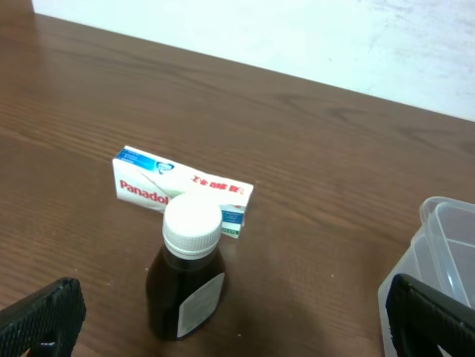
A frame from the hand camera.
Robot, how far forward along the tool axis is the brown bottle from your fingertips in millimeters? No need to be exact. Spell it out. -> Sixty-one millimetres.
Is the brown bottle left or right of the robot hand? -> Left.
